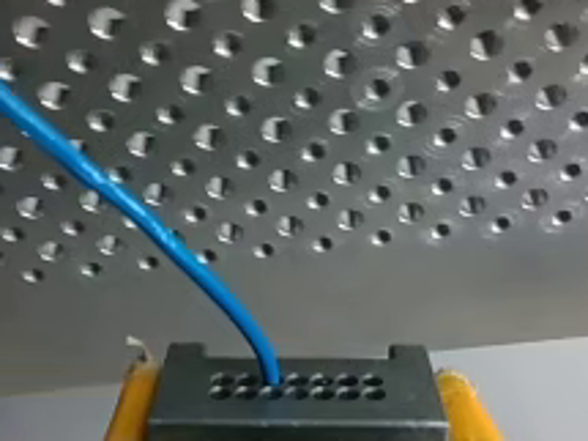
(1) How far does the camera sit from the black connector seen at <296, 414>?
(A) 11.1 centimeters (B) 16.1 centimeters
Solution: (A) 11.1 centimeters
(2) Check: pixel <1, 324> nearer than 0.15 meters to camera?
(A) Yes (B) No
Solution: (B) No
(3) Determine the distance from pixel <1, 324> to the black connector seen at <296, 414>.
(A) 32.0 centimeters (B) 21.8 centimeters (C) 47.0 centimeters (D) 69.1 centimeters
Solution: (B) 21.8 centimeters
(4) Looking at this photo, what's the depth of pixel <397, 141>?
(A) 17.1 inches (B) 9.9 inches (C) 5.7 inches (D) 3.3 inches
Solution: (B) 9.9 inches
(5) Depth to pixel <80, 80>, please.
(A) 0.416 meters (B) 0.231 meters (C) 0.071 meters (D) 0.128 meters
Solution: (B) 0.231 meters
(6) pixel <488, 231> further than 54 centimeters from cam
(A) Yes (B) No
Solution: (B) No
